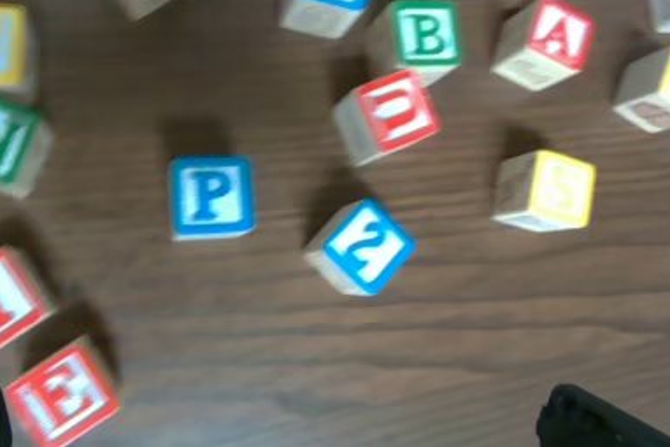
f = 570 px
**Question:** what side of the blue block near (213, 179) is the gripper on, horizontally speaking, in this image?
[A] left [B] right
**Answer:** [B]

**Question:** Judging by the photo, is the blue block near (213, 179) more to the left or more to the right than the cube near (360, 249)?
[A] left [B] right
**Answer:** [A]

